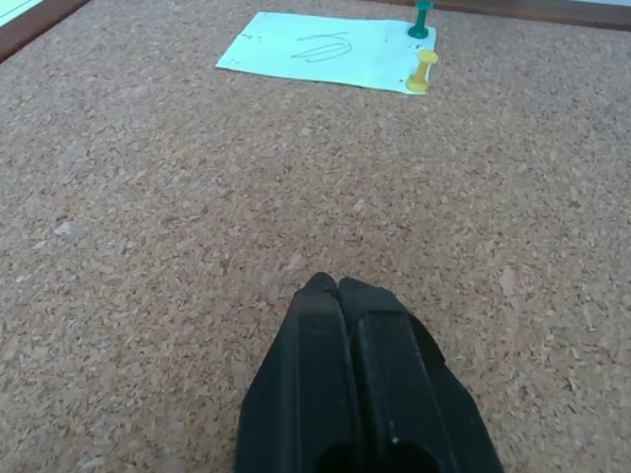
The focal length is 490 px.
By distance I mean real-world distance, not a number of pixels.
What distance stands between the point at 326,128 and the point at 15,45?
5.39 inches

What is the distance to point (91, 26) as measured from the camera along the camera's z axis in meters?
0.204

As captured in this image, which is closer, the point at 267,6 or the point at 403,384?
the point at 403,384

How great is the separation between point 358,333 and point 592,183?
97mm

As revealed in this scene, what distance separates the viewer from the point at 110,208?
0.128 meters

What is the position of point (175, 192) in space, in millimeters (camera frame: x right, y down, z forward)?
(-39, -12, 133)

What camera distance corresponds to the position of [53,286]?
0.364 feet

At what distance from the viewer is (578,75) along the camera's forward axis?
176 mm

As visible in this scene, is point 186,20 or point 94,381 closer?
point 94,381

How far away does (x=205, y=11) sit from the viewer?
213 mm

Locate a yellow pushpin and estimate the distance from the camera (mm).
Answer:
[419,74], 175 mm

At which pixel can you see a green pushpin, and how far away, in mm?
(422, 17), 192 mm

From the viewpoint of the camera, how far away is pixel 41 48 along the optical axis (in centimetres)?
19.1

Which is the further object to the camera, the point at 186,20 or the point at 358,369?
the point at 186,20

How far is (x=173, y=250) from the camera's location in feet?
0.389

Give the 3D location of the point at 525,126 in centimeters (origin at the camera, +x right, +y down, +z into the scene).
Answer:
(6.6, -3.4, 15.5)

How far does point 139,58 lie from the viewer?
184 mm

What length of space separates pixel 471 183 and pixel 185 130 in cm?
8.8

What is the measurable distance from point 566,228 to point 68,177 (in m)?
0.137
